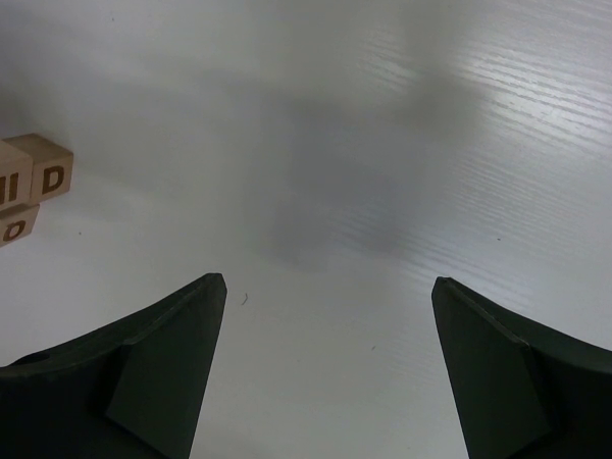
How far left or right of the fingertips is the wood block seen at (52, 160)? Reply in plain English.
Seen from the wrist camera, the wood block seen at (52, 160) is offset from the fingertips by 16.6 cm left.
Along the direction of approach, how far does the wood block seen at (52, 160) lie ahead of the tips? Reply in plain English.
The approach-axis offset between the TCP and the wood block seen at (52, 160) is 11.0 cm.
